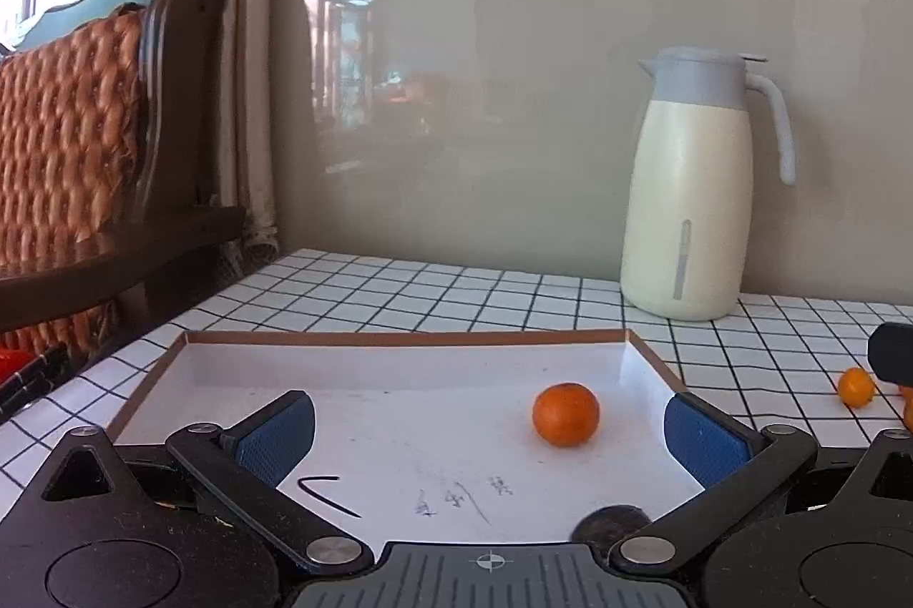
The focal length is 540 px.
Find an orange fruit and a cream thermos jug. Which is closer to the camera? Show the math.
Orange fruit: pixel (564, 414), depth ≈ 31.4 cm
Cream thermos jug: pixel (692, 182), depth ≈ 48.6 cm
Depths: 31.4 < 48.6
Answer: orange fruit
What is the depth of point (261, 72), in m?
0.660
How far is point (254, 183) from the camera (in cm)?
69.6
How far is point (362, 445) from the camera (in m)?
0.312
